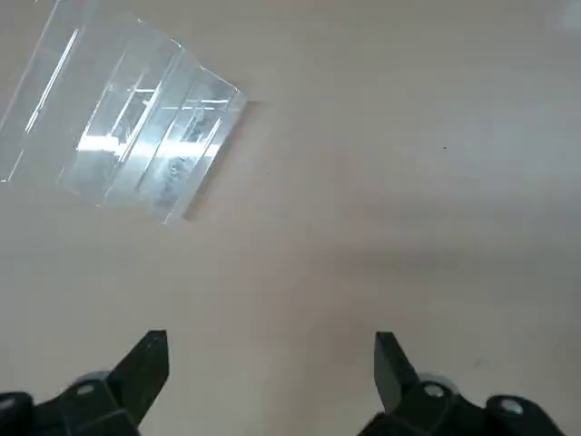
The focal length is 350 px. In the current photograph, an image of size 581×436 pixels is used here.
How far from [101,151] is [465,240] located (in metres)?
0.63

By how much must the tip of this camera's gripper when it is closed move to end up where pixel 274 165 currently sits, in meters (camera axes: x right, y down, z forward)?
(-0.021, -0.148, 0.443)

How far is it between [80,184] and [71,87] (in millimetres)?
152

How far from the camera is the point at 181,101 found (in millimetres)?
578

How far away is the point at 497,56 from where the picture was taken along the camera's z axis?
0.56 m

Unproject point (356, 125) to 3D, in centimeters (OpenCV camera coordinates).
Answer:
(10.7, -16.2, 58.6)

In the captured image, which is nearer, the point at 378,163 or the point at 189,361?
the point at 378,163

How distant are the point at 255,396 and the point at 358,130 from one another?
515mm

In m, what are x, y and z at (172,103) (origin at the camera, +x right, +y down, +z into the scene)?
(-0.198, -0.198, 0.579)

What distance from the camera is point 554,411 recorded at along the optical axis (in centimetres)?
63.8

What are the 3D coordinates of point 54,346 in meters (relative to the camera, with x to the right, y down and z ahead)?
(-0.446, 0.231, 0.653)

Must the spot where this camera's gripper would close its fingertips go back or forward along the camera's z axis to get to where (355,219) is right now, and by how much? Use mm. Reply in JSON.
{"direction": "forward", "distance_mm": 451}

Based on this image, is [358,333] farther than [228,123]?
Yes

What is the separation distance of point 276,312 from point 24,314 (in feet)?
1.54

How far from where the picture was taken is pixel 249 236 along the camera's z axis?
0.62 m

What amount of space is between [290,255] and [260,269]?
2.30 inches

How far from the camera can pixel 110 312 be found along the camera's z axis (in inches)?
25.27

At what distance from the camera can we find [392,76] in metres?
0.57

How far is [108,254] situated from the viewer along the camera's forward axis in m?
0.63

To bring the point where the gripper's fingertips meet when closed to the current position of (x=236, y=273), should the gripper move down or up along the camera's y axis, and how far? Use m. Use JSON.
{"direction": "down", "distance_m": 0.039}

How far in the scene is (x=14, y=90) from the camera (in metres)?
0.59

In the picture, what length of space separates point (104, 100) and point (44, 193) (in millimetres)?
210

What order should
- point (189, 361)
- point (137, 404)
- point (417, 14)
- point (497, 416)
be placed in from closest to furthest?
point (497, 416) < point (137, 404) < point (417, 14) < point (189, 361)

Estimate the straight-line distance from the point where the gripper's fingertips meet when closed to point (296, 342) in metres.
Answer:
0.51

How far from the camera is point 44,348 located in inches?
25.75

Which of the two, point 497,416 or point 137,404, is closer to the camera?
point 497,416

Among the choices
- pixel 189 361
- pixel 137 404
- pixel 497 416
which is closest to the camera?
pixel 497 416
